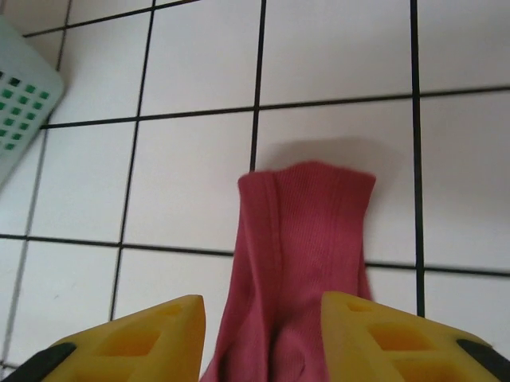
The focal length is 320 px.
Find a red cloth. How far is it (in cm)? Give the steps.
Position in the image: (300, 251)
Opposite edges: (233, 266), (370, 292)
Size in the image = √((370 − 233)² + (292 − 266)²) = 139 px
Actual size ≈ 8.2 cm
Depth = focal length × actual size / size in the image = 320 × 8.2 / 139 = 18.9 cm
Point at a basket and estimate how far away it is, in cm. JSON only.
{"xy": [30, 83], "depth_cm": 24.1}
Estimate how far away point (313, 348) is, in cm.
17.0
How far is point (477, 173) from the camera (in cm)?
16.8
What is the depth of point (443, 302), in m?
0.163
